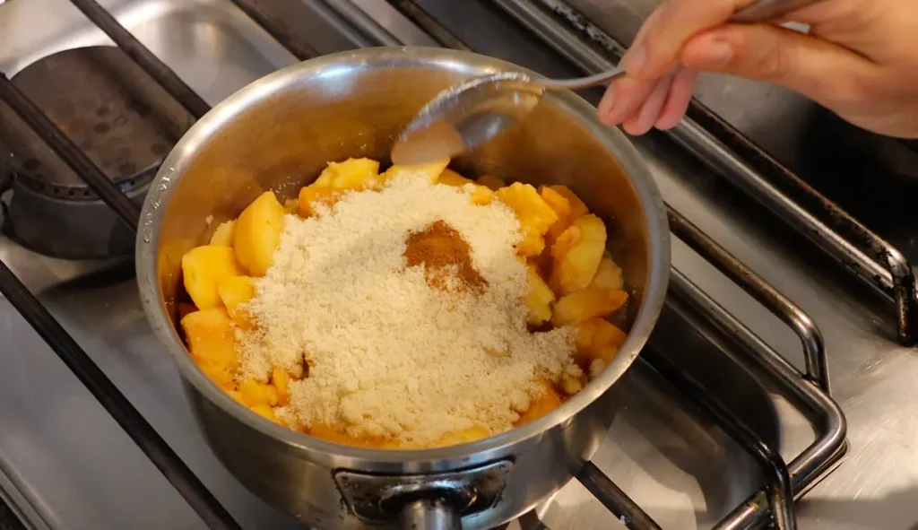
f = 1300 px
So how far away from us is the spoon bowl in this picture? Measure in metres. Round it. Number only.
0.51
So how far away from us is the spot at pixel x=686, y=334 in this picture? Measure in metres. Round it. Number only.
0.54
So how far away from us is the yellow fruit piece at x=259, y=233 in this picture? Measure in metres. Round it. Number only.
0.51
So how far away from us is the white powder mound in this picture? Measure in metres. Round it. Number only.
0.49
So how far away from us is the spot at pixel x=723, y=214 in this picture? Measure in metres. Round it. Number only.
0.58
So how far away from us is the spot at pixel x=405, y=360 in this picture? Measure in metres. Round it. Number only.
0.48
